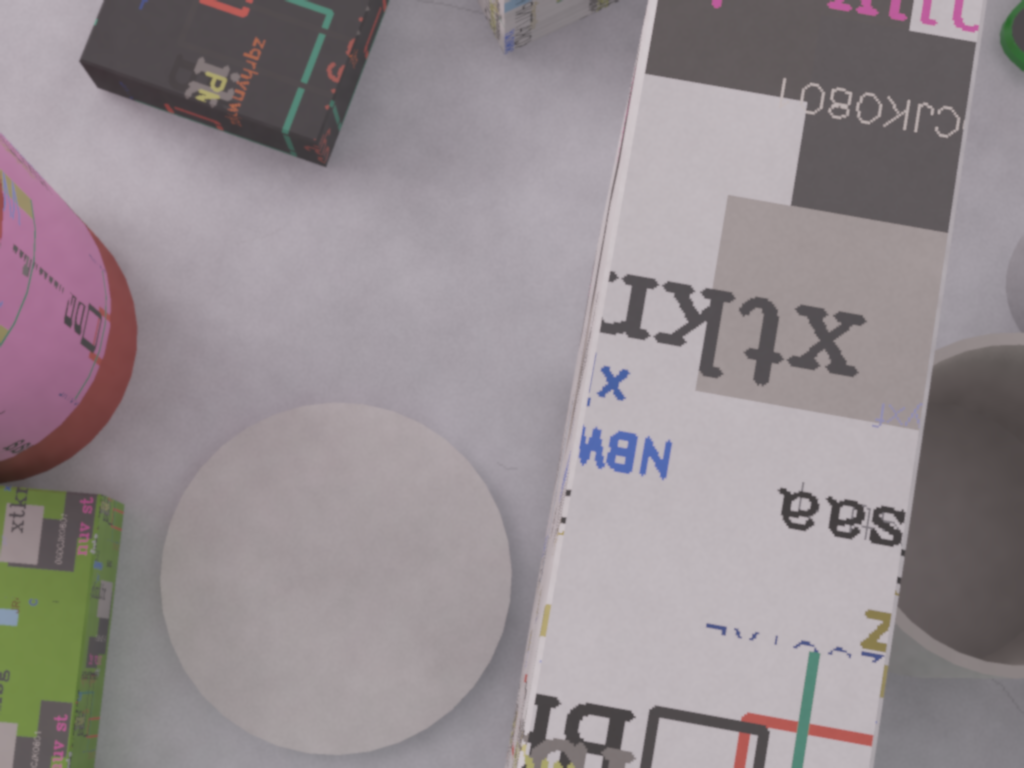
the coaster at pixel (335, 578) to the surface at (966, 187) dist = 0.224 meters.
the surface at (816, 243) to the surface at (226, 625) dist = 0.302 meters.
the surface at (360, 526) to the surface at (343, 476) dist = 0.016 meters.
the surface at (256, 443) to the surface at (135, 349) dist = 0.047 meters.
